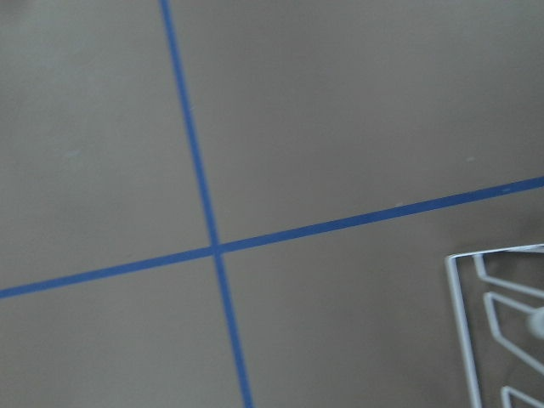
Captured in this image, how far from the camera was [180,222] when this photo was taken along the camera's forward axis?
1.412 ft

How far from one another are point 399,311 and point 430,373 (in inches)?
2.58

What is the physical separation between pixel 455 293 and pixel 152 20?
0.44 meters

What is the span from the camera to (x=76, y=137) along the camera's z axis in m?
0.45

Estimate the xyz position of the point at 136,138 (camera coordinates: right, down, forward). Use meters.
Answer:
(-0.153, -0.076, 0.444)

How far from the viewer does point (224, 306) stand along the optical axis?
418mm

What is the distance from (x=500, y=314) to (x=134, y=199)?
0.39 m

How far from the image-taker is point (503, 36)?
403 millimetres

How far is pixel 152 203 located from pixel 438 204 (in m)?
0.30

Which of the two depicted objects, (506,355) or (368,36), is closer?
(506,355)

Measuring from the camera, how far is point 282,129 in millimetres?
424

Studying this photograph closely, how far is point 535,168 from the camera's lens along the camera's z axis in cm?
39.0

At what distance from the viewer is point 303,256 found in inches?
16.20

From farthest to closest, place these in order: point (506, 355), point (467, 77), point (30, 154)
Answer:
point (30, 154)
point (467, 77)
point (506, 355)

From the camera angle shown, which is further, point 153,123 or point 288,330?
point 153,123

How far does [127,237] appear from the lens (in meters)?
0.44

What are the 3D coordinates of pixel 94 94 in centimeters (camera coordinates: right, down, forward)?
(-20.5, -12.8, 45.5)

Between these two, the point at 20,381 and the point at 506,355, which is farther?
the point at 20,381

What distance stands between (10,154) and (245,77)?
29.1cm

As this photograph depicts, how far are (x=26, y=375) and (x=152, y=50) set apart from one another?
1.289 feet

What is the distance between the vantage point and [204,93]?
1.439ft

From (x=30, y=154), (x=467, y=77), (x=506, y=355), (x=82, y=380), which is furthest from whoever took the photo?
(x=30, y=154)

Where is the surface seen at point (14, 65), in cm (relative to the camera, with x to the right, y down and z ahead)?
(-31.0, -16.8, 47.1)
